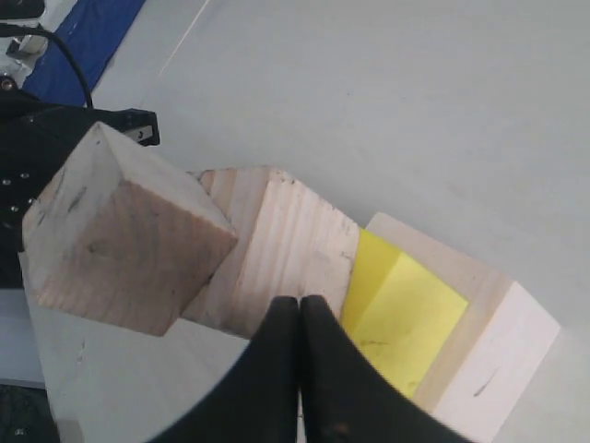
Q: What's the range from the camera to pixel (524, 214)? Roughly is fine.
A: About 27 centimeters.
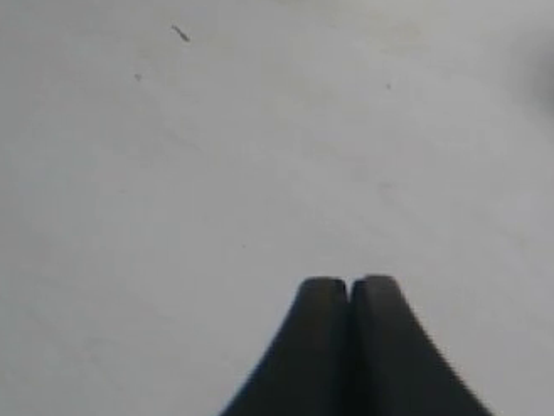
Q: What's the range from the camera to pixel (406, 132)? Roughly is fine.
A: About 39 centimeters.
